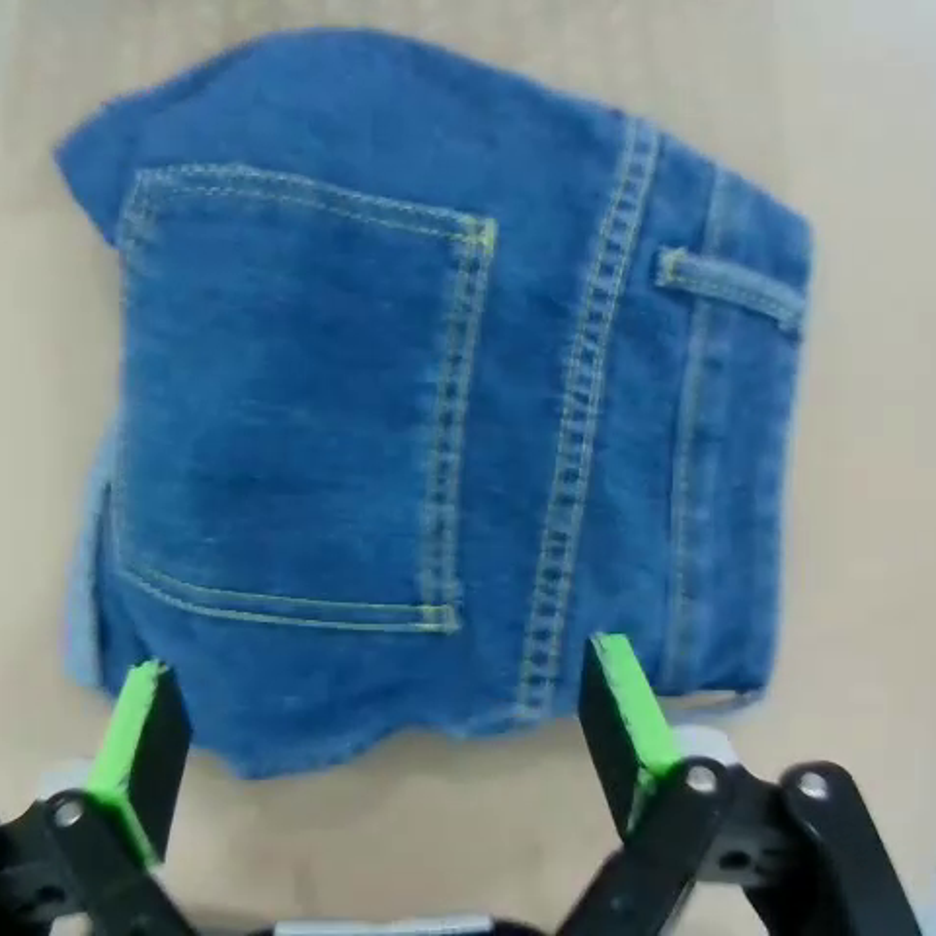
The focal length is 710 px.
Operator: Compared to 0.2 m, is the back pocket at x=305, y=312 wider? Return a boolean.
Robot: false
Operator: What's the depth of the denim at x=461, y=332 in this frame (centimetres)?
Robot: 21.5 cm
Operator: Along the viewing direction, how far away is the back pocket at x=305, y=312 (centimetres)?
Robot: 19.5 cm
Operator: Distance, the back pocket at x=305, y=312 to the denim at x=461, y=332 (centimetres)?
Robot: 4.9 cm
